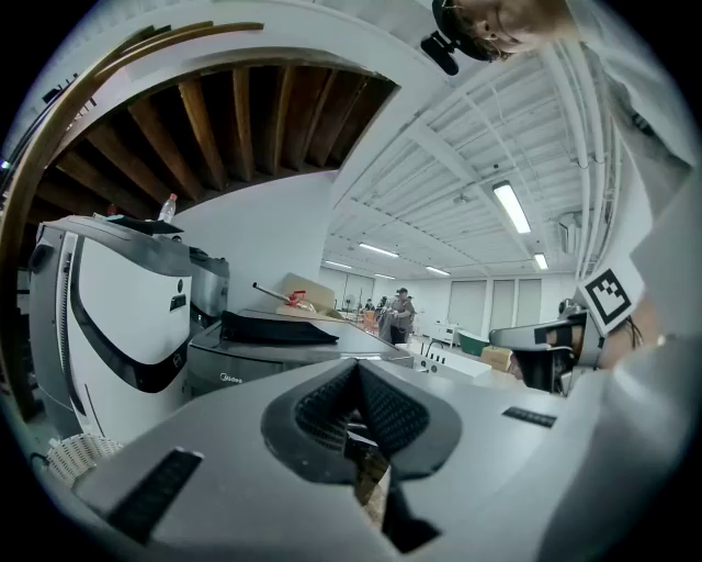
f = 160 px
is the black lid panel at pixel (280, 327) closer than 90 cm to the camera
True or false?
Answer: true
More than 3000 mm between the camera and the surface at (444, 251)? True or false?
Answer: true
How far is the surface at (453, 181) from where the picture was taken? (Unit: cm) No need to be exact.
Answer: 173 cm
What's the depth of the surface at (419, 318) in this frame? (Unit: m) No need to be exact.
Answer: 5.74 m
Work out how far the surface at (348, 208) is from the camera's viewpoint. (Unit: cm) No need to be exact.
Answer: 281 cm
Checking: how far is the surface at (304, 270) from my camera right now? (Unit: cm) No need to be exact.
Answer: 177 cm
